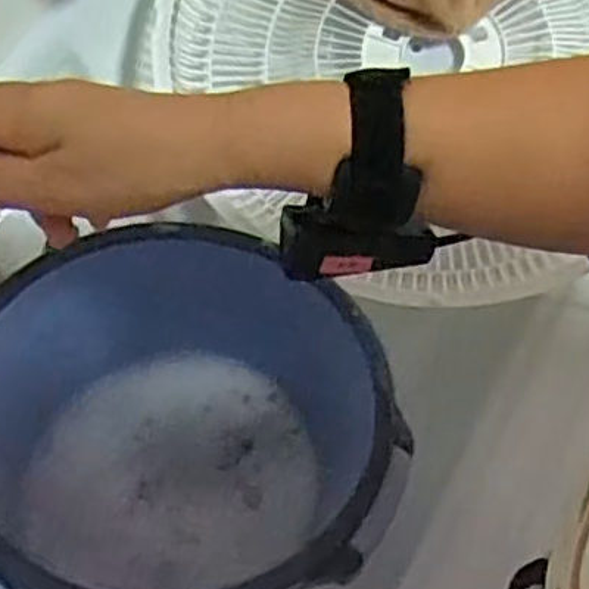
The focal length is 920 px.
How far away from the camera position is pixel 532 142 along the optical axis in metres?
0.365

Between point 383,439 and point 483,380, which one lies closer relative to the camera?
point 383,439

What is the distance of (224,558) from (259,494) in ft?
0.150

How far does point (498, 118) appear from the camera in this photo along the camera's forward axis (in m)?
0.366

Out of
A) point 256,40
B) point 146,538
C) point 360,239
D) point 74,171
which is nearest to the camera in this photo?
point 74,171

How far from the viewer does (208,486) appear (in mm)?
619

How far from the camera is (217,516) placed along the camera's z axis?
61.0 cm

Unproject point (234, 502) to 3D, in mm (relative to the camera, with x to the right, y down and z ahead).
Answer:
(-38, 136, 616)

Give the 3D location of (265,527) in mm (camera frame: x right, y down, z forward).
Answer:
(-18, 150, 609)

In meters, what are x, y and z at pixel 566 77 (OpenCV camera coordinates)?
(0.112, -0.090, 0.367)

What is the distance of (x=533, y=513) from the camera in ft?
1.865

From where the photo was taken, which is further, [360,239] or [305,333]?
[305,333]

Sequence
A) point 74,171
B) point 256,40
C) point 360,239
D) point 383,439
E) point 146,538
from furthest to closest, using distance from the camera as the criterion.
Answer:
1. point 256,40
2. point 146,538
3. point 383,439
4. point 360,239
5. point 74,171

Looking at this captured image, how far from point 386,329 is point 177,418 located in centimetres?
15.8

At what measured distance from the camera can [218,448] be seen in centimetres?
62.8

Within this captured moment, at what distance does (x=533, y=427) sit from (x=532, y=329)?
0.247ft

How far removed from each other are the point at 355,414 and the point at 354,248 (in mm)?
229

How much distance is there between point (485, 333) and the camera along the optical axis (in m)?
0.649

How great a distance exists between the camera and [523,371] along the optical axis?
0.624 m

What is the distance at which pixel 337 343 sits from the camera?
1.995 feet

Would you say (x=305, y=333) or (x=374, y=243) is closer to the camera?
(x=374, y=243)

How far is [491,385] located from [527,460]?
0.064m

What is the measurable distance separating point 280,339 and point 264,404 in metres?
0.051
